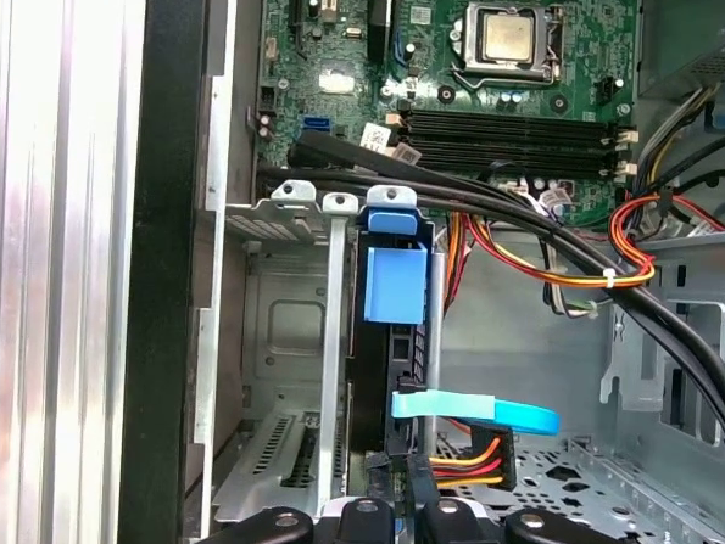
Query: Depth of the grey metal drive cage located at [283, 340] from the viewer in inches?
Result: The range from the camera to the grey metal drive cage located at [283, 340] is 12.6 inches.
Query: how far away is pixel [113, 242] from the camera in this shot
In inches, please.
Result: Measured from the camera, pixel [113, 242] is 12.8 inches away.
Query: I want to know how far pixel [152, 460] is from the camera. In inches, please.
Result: In this image, the depth of pixel [152, 460] is roughly 5.8 inches.
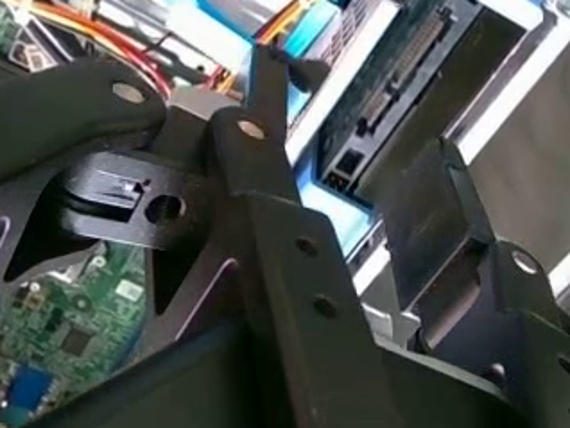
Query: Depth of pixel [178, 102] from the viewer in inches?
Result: The range from the camera to pixel [178, 102] is 5.0 inches.
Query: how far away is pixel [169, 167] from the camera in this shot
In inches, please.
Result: Measured from the camera, pixel [169, 167] is 4.3 inches away.
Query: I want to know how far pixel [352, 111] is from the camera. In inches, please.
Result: In this image, the depth of pixel [352, 111] is roughly 7.6 inches.
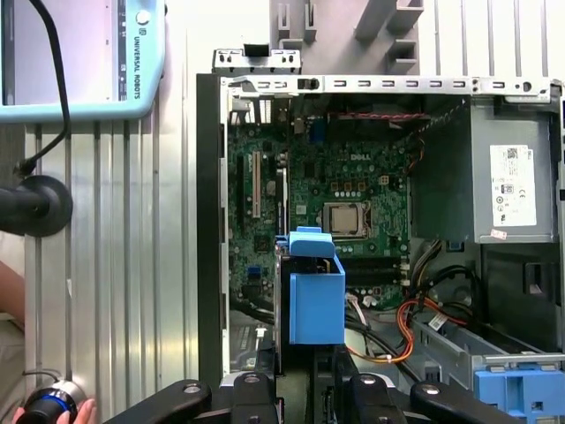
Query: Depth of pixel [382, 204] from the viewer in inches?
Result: The range from the camera to pixel [382, 204] is 18.4 inches.
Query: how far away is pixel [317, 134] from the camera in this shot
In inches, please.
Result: Measured from the camera, pixel [317, 134] is 17.8 inches away.
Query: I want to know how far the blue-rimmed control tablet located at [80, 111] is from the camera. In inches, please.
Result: In this image, the depth of the blue-rimmed control tablet located at [80, 111] is roughly 17.2 inches.
